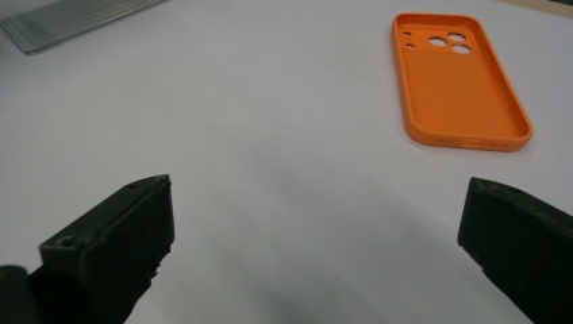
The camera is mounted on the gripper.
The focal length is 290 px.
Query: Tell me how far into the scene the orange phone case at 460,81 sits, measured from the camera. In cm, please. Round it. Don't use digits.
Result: twenty-two centimetres
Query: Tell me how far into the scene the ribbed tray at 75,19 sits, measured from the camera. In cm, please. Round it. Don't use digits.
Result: thirty-one centimetres
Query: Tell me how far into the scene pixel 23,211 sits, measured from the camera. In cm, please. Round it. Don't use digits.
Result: seventeen centimetres
